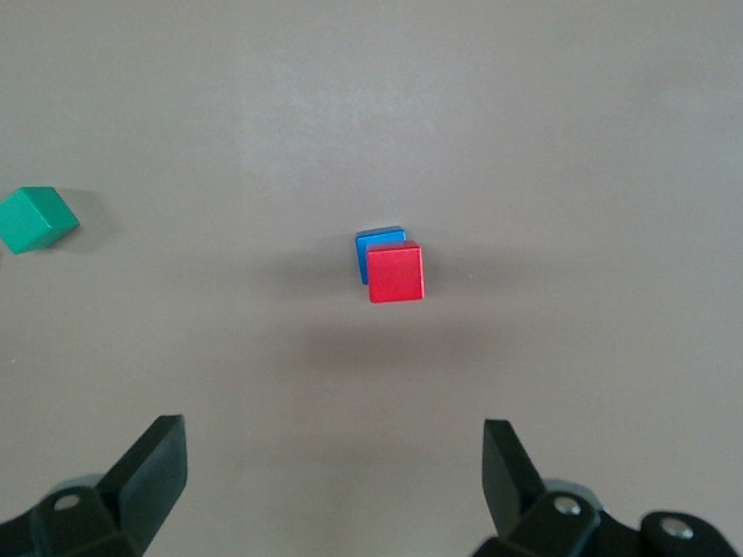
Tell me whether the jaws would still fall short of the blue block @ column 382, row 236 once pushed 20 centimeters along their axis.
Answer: yes
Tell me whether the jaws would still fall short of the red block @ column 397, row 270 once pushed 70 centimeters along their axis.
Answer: no
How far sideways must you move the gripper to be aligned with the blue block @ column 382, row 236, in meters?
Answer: right by 0.024
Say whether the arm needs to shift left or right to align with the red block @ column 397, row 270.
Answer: right
